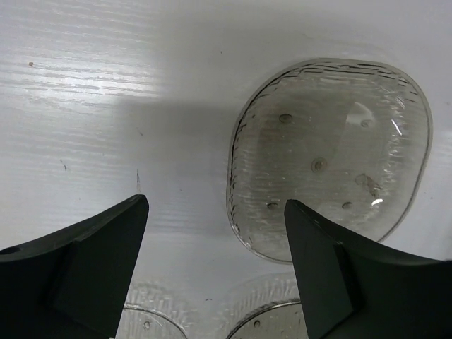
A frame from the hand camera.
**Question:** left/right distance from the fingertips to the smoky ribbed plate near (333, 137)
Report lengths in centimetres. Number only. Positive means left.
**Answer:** -8.2

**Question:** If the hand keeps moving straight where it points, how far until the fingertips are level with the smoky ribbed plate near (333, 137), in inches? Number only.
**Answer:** 2.5

